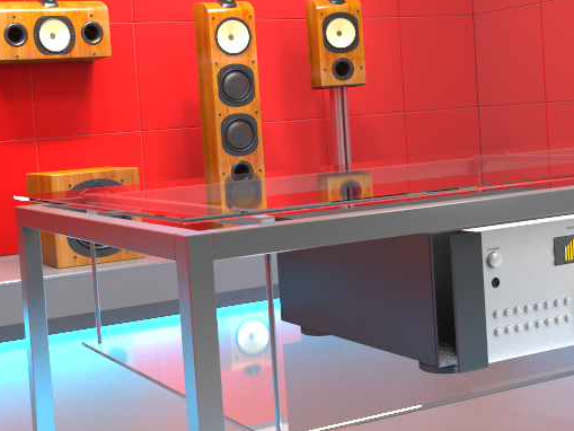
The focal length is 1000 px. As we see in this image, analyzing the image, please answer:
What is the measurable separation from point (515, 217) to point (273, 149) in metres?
3.92

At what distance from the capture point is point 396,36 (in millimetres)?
5270

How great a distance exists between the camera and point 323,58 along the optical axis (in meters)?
4.44

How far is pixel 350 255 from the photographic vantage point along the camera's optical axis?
1.20 m

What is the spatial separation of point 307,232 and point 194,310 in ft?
0.43

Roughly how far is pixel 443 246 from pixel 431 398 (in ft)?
0.53

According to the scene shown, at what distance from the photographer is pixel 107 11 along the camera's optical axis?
4.21 metres

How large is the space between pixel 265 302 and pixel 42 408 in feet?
9.48

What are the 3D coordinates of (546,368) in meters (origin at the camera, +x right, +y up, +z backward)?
(0.28, -0.16, -1.12)

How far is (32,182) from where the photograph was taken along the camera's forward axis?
156 inches

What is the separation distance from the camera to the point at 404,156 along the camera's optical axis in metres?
5.33

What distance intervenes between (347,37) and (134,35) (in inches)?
38.2

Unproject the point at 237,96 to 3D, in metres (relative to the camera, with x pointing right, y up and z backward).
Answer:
(-0.21, 0.50, -4.22)

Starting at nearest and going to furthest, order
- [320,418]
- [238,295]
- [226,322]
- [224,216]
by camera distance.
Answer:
[224,216], [320,418], [226,322], [238,295]

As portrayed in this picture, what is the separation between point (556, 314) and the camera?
44.6 inches

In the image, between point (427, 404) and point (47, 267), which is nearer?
point (427, 404)

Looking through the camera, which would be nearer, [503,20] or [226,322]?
[226,322]

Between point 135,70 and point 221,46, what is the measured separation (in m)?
0.55

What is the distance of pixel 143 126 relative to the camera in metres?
4.58

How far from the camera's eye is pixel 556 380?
2827mm

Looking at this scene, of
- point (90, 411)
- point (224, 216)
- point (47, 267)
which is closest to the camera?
point (224, 216)

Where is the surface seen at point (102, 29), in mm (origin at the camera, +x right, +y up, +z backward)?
(-790, 793, -4201)

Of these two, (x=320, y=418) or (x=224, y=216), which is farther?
(x=320, y=418)
